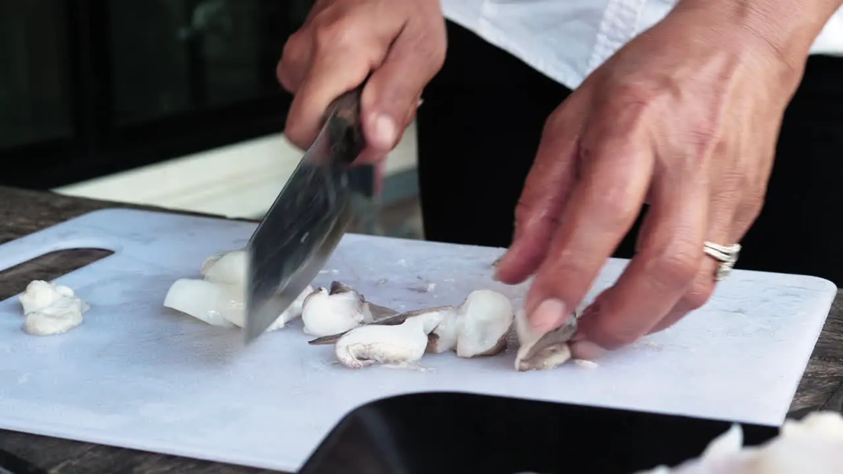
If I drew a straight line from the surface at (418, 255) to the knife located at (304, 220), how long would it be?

11.5 centimetres

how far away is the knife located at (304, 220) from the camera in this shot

79.0 centimetres

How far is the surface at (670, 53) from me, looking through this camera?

73.0 centimetres

